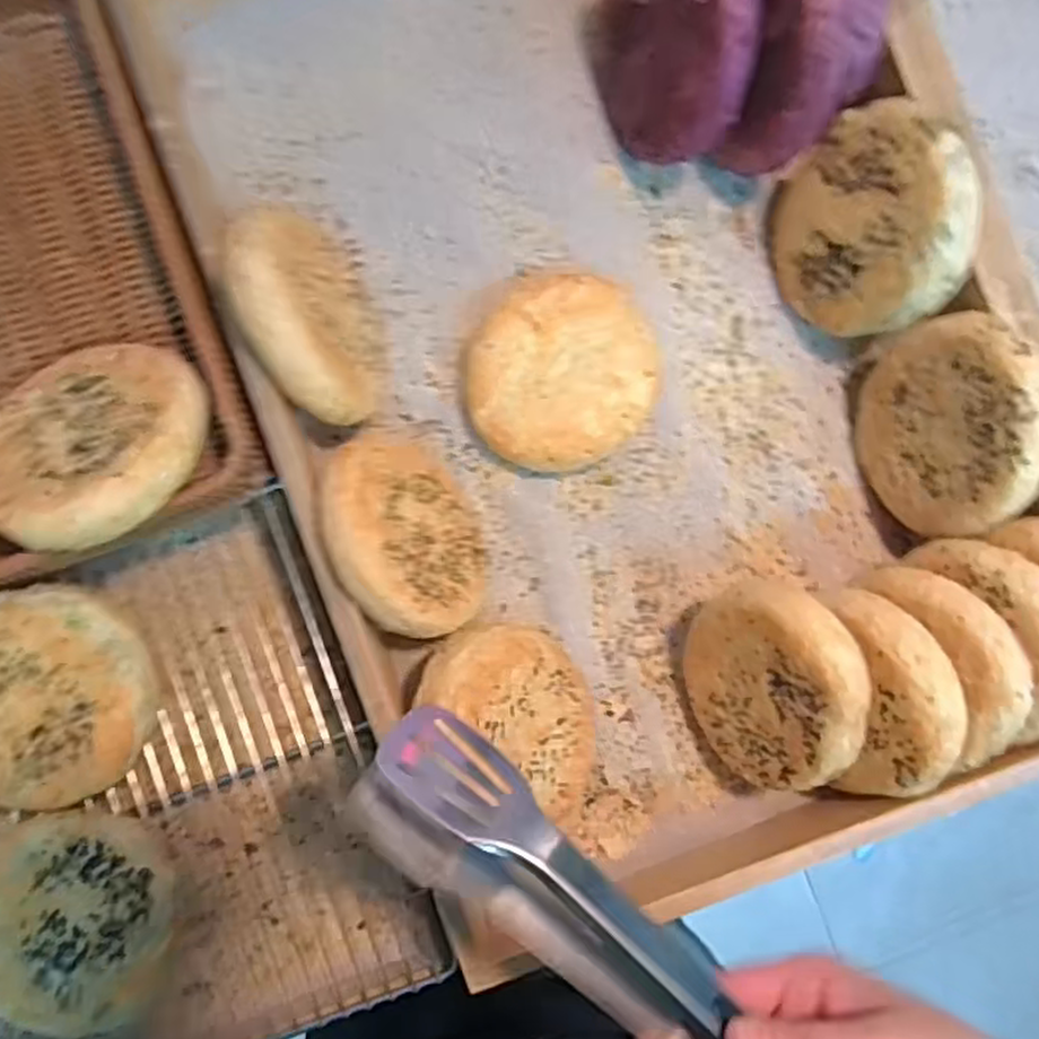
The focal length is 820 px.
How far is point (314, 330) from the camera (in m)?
0.44
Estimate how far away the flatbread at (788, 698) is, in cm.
45.6
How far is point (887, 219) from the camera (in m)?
0.45
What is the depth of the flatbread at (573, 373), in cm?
50.0
